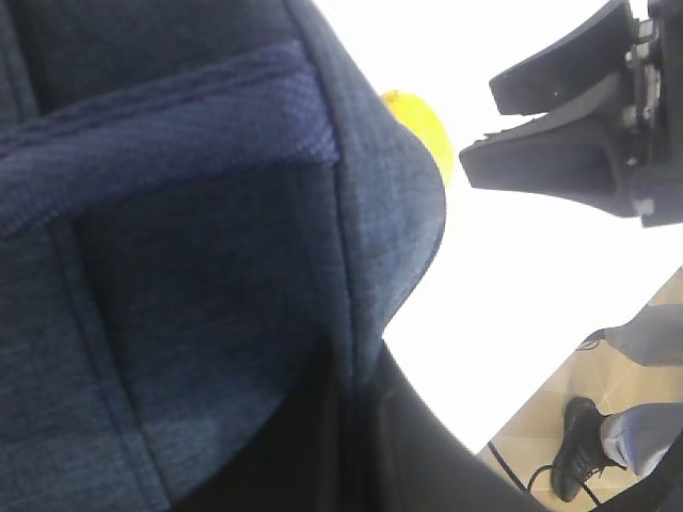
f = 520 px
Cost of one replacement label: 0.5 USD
Question: Going by depth from the camera, is the surface at [173, 339] the nearer one relative to the surface at [390, 93]? Reply YES or NO.
Answer: YES

Question: Next: the surface at [509, 440] or the surface at [257, 275], which is closer to the camera?
Answer: the surface at [257, 275]

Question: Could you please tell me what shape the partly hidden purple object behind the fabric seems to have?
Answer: The partly hidden object is actually yellow rather than purple, and its visible edge looks rounded.

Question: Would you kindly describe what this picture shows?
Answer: A large piece of dark blue fabric with a strap, possibly a bag, fills the left side near a black gripper, with a white surface behind it and a person's leg and dark shoe at the lower right.

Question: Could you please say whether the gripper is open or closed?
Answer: The gripper looks slightly open, with a narrow gap between its fingertips.

Question: Please identify which of the surface at [170, 301] and the surface at [530, 16] is nearest the camera.
Answer: the surface at [170, 301]

Question: As seen in the photo, which lies farther from the camera: the surface at [301, 450] or the bag cloth at [193, 268]?
Answer: the bag cloth at [193, 268]

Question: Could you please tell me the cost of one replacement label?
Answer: 0.5 USD

